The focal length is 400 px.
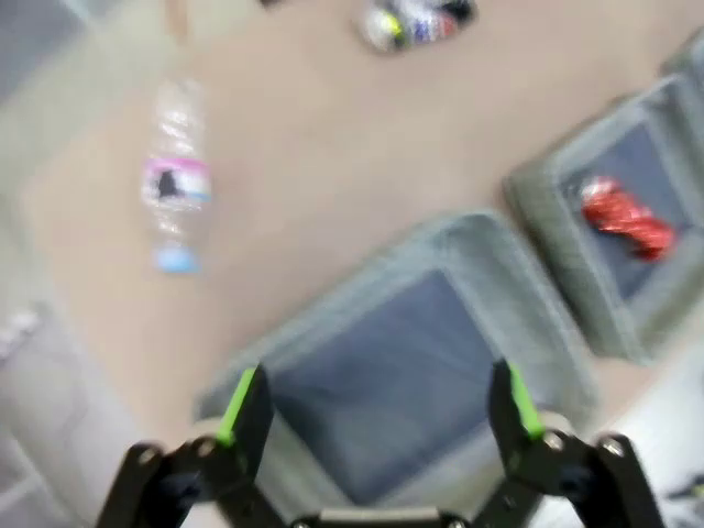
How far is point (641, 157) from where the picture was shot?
38.4 centimetres

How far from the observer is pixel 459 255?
0.353m

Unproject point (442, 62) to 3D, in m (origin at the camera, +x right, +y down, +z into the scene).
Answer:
(0.092, -0.217, 0.371)

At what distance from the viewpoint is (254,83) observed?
354mm

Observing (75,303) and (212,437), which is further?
(75,303)

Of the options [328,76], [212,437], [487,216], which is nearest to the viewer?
[212,437]

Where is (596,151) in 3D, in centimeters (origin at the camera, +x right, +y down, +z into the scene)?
(27.0, -13.3, 37.5)

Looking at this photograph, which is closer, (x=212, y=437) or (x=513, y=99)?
(x=212, y=437)

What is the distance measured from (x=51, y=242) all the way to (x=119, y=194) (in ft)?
0.332

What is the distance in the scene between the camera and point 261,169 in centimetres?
35.4

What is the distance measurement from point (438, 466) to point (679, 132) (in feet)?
1.600

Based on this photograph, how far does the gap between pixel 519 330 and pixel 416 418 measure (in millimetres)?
128

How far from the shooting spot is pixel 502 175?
14.65 inches

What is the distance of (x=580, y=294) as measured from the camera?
1.086 ft

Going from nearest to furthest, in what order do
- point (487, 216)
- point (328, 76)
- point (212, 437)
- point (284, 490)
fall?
1. point (212, 437)
2. point (487, 216)
3. point (284, 490)
4. point (328, 76)

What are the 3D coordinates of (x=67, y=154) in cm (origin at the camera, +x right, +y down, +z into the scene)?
(-30.9, -12.4, 33.6)

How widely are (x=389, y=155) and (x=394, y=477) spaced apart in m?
0.310

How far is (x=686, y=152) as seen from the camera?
14.22 inches

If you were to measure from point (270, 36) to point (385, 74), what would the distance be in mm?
126

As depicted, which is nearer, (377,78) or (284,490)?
(284,490)

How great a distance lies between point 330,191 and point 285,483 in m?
0.274

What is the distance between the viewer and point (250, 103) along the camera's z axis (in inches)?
13.91

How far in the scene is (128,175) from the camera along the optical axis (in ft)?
1.125
